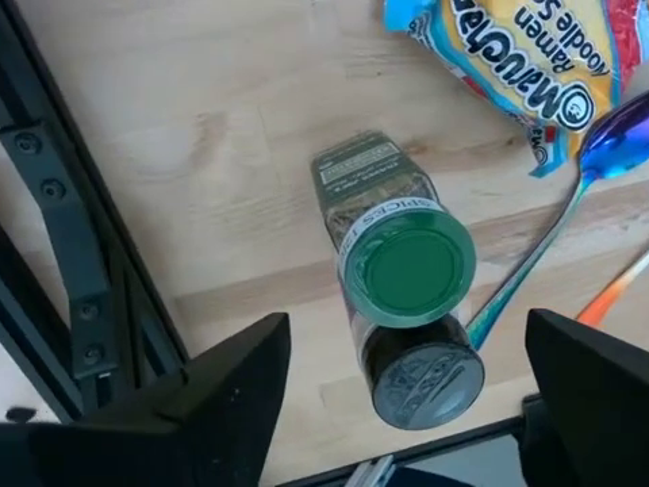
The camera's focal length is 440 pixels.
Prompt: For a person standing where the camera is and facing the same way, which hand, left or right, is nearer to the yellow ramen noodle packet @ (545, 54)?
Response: Right.

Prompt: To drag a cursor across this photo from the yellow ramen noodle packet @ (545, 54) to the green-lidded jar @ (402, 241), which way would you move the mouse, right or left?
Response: Left.

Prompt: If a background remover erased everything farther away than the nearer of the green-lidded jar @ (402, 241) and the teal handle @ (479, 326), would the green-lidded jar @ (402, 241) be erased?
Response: No.

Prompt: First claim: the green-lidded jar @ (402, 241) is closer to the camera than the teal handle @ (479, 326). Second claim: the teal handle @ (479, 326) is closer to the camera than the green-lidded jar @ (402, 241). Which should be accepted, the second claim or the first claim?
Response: The first claim.

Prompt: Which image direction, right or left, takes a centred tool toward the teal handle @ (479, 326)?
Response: Right.

